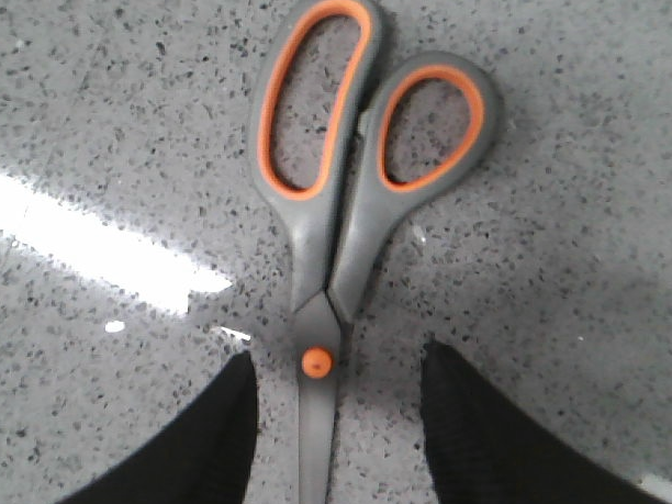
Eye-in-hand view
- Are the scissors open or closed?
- Closed
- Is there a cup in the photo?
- No
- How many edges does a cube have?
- Twelve
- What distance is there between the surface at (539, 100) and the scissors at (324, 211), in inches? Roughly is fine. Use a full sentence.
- The Euclidean distance from the surface at (539, 100) to the scissors at (324, 211) measures 3 inches.
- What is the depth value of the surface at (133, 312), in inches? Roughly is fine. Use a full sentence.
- The camera is separated from the surface at (133, 312) by 7 inches.
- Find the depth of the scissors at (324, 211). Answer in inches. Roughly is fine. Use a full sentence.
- By my estimate, the scissors at (324, 211) are 7 inches from the camera.
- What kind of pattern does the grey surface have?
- Speckled, with small light flecks
